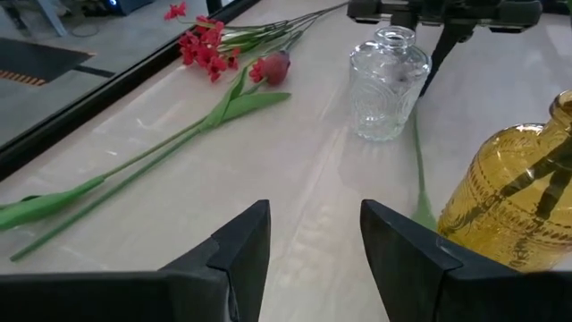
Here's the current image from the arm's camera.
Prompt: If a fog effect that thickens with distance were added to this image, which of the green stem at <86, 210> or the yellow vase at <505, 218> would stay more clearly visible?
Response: The yellow vase

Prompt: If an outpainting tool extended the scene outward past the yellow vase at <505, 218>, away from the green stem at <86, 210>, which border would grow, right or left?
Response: Right

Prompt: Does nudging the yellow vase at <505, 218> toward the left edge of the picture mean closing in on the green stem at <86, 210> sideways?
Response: Yes

